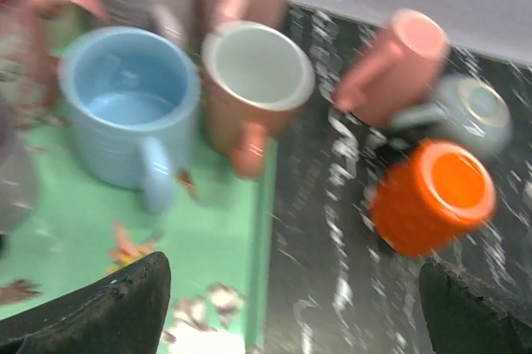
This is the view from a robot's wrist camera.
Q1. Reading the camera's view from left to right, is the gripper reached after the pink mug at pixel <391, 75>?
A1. no

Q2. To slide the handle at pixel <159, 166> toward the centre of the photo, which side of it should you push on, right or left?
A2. left

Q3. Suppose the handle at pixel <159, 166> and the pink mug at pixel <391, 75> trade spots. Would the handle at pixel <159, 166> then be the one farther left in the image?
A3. no

